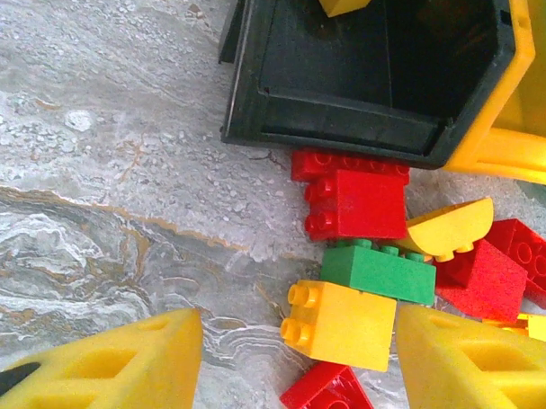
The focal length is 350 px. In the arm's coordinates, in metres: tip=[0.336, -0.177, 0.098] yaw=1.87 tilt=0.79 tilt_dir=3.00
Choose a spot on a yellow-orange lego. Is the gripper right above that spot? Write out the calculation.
Yellow-orange lego: at (340, 324)
Going straight down, the gripper lands at: (229, 307)
Offset right in the image: about 0.041 m
Offset up in the image: about -0.005 m
Image right, in the arm's axes = (cos(yaw), sin(yaw)) = (cos(1.87), sin(1.87)) = (-0.295, 0.956)
Image up, in the arm's axes = (-sin(yaw), cos(yaw)) = (-0.956, -0.295)
Move = offset right * image right + offset up * image up = 0.041 * (-0.295, 0.956) + (-0.005) * (-0.956, -0.295) = (-0.007, 0.041) m
New position = tip + move = (0.336, -0.177) + (-0.007, 0.041) = (0.329, -0.136) m
Length of the move = sqrt((-0.007)^2 + 0.041^2) = 0.042 m
Lined up (within 0.02 m)? 0.042 >= 0.02, so no
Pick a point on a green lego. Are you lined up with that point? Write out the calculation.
Green lego: at (378, 272)
Going straight down, the gripper lands at: (229, 307)
Offset right in the image: about 0.062 m
Offset up in the image: about 0.017 m
Image right, in the arm's axes = (cos(yaw), sin(yaw)) = (cos(1.87), sin(1.87)) = (-0.295, 0.956)
Image up, in the arm's axes = (-sin(yaw), cos(yaw)) = (-0.956, -0.295)
Move = offset right * image right + offset up * image up = 0.062 * (-0.295, 0.956) + 0.017 * (-0.956, -0.295) = (-0.035, 0.054) m
New position = tip + move = (0.336, -0.177) + (-0.035, 0.054) = (0.301, -0.123) m
Length of the move = sqrt((-0.035)^2 + 0.054^2) = 0.064 m
Lined up (within 0.02 m)? 0.064 >= 0.02, so no
